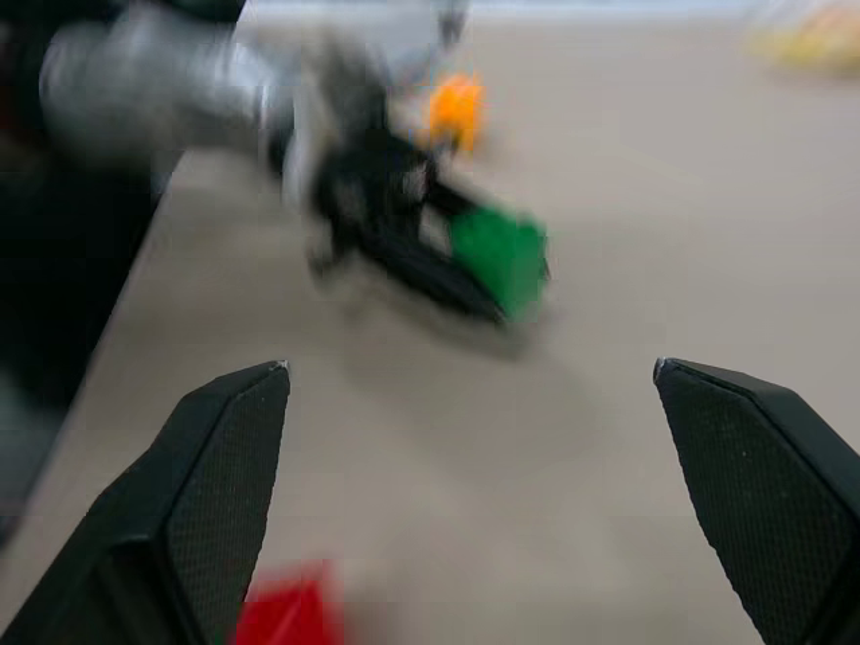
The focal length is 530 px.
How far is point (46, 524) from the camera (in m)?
0.194
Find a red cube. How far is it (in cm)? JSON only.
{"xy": [288, 613], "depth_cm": 13.3}
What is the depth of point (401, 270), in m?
0.242
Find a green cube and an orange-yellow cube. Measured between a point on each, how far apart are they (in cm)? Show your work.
Green cube: pixel (499, 260), depth ≈ 22.2 cm
Orange-yellow cube: pixel (454, 110), depth ≈ 37.4 cm
Offset across the image ≈ 12.4 cm
Depth offset = 37.4 − 22.2 = 15.2 cm
Distance = √(offset across the image² + depth offset²) = √(12.4² + 15.2²) = 19.6 cm
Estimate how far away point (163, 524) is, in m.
0.057
